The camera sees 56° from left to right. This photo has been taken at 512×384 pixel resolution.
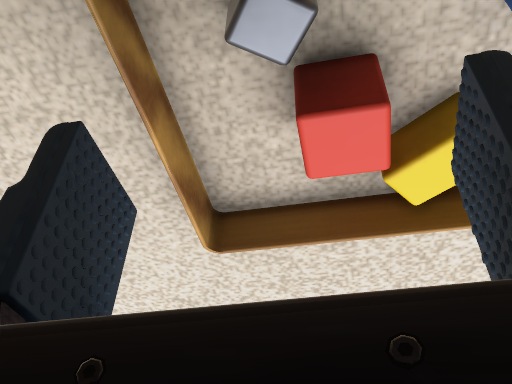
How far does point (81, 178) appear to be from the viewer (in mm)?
120

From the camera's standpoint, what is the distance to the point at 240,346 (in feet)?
0.214

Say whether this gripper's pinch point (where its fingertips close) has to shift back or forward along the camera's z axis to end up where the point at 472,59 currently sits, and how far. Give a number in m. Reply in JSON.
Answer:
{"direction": "back", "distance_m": 0.024}

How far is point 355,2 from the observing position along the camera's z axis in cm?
19.5

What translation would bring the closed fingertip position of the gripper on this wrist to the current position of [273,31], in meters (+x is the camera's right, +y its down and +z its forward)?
(0.002, -0.047, 0.047)

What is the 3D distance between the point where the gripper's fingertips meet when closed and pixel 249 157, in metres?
0.130

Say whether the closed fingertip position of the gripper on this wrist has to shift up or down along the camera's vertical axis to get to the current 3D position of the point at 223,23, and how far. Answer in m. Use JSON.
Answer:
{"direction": "up", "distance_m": 0.059}

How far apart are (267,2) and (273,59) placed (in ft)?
0.076

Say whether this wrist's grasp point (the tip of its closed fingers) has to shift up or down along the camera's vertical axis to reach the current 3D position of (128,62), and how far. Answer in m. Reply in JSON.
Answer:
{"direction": "up", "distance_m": 0.039}

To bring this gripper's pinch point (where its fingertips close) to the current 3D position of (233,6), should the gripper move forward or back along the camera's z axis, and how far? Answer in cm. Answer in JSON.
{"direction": "forward", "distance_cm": 5.0}

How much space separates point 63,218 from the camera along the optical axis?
0.111m

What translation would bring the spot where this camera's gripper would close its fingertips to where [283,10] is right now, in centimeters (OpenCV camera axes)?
(0.5, -5.2, 4.1)

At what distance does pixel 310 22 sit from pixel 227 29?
0.102ft

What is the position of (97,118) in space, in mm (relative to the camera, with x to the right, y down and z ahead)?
(-81, -37, 243)

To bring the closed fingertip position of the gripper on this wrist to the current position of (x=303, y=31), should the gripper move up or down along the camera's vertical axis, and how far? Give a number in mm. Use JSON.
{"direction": "up", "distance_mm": 47}

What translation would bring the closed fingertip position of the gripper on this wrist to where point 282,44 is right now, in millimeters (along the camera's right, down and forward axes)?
(5, -43, 50)

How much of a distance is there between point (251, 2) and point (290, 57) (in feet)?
0.088

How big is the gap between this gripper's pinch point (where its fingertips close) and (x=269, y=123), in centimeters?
11.4

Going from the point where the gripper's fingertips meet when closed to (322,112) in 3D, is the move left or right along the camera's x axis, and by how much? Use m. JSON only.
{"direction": "right", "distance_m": 0.022}

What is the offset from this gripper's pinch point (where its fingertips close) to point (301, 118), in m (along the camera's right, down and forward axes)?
(0.014, -0.017, 0.062)
